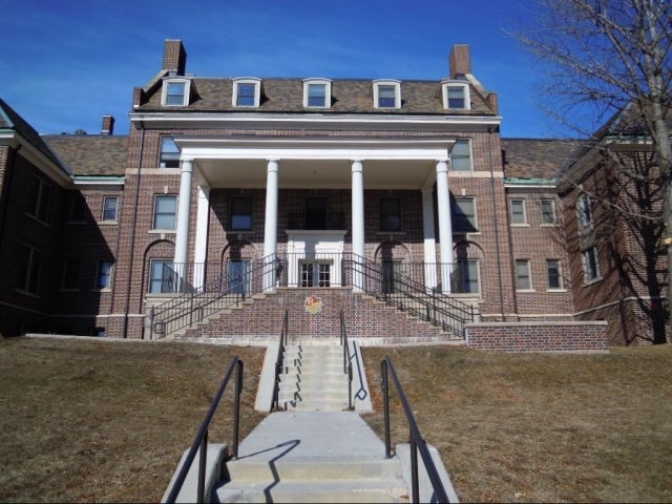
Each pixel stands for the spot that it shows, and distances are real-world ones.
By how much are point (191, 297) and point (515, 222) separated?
1600 cm

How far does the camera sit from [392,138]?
2089 centimetres

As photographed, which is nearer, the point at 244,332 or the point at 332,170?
the point at 244,332

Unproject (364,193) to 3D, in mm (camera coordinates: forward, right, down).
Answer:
(24406, 1269, -2561)

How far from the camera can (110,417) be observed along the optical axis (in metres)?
8.41

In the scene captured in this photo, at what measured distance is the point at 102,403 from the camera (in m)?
9.16

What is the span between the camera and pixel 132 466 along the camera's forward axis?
20.6ft

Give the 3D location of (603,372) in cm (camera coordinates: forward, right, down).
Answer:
(1238, 596, 268)

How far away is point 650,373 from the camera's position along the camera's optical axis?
12.4m

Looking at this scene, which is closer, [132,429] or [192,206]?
[132,429]

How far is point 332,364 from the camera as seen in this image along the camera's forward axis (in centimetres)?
1279

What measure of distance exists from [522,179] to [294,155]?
12.2 metres

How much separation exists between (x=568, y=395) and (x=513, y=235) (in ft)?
54.5

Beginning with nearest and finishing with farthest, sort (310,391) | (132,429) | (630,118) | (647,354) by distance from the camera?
(132,429) → (310,391) → (647,354) → (630,118)

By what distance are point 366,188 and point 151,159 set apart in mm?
9712

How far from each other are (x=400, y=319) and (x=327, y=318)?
224 centimetres

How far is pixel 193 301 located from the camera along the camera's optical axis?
1859cm

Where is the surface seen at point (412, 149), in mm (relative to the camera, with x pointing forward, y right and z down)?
(21094, 2892, -3889)

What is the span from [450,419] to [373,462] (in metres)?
3.26

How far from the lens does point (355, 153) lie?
20891 millimetres

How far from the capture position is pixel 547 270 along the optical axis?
2598 centimetres

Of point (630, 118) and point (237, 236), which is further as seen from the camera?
point (237, 236)

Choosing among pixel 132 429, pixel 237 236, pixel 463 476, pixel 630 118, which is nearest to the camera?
pixel 463 476
